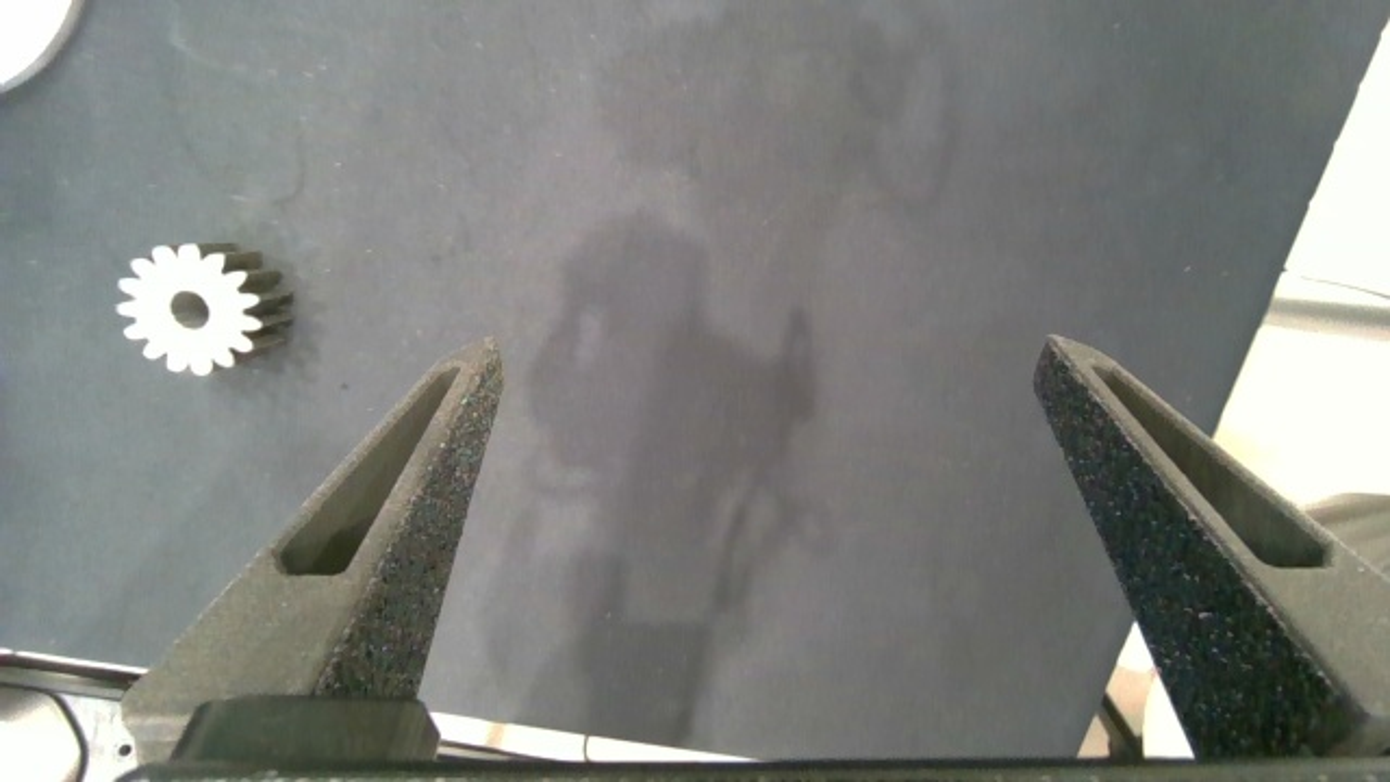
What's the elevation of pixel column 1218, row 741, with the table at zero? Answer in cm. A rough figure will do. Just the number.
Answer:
26
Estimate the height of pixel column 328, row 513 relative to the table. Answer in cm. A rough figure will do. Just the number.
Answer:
24
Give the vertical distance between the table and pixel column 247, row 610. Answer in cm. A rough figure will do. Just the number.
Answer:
25
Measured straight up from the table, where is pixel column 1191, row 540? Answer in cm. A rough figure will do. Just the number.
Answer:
25
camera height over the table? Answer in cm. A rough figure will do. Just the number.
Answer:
32
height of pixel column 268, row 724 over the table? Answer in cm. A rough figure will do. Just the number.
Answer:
27
